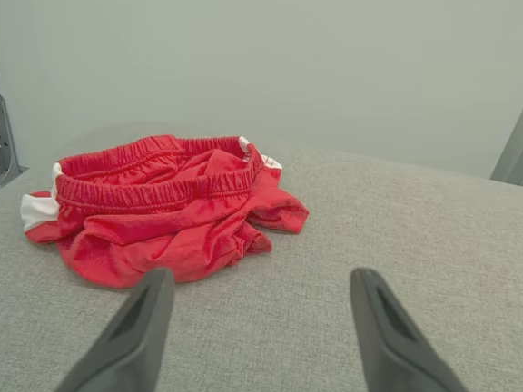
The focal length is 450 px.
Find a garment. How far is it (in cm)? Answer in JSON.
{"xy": [157, 202], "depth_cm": 29.9}
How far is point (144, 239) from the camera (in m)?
0.299
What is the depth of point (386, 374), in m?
0.082
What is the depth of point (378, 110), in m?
0.783
